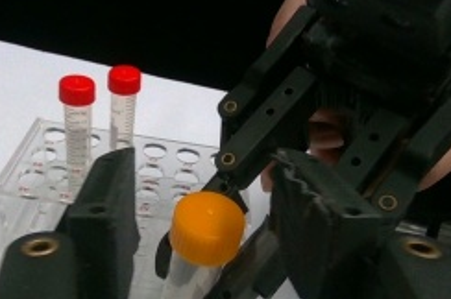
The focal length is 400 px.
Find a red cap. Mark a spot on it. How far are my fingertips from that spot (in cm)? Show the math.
Where the fingertips would meet: pixel (202, 195), depth ≈ 11.4 cm
Red cap: pixel (76, 85), depth ≈ 23.1 cm
Forward = object depth − fingertip depth = 23.1 − 11.4 = 11.7 cm
Right of the fingertips ≈ -6.2 cm
Down from the fingertips ≈ -5.5 cm
Distance = √(forward² + right² + down²) = √(11.7² + (-6.2)² + (-5.5)²) = 14.3 cm
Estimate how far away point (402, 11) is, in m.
0.119
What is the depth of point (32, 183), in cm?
24.7
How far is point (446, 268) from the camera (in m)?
0.061
